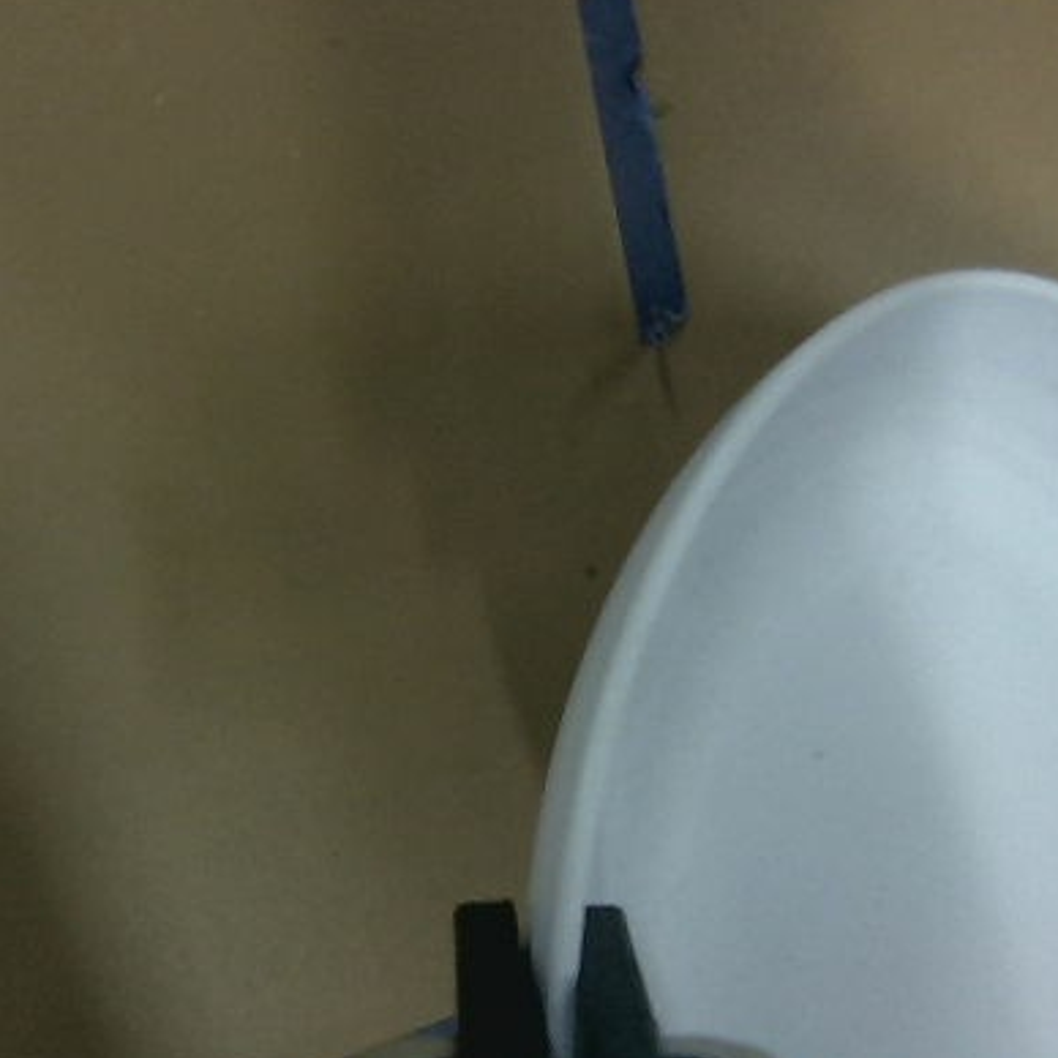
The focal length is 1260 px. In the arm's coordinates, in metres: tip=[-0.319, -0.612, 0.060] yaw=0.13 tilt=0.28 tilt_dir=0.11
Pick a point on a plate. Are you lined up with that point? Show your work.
Plate: at (931, 759)
Where the gripper would land: (410, 819)
Offset right in the picture ≈ 0.085 m
Offset up in the picture ≈ 0.011 m
Picture right, in the arm's axes = (cos(yaw), sin(yaw)) = (cos(0.13), sin(0.13)) = (0.992, 0.130)
Picture up, in the arm's axes = (-sin(yaw), cos(yaw)) = (-0.130, 0.992)
Move = offset right · picture right + offset up · picture up = 0.085 · (0.992, 0.130) + 0.011 · (-0.130, 0.992) = (0.083, 0.022) m
New position = tip + move = (-0.319, -0.612) + (0.083, 0.022) = (-0.236, -0.590) m
Distance to move = √(0.083² + 0.022²) = 0.086 m
Lined up (within 0.02 m)? 0.086 ≥ 0.02, so no
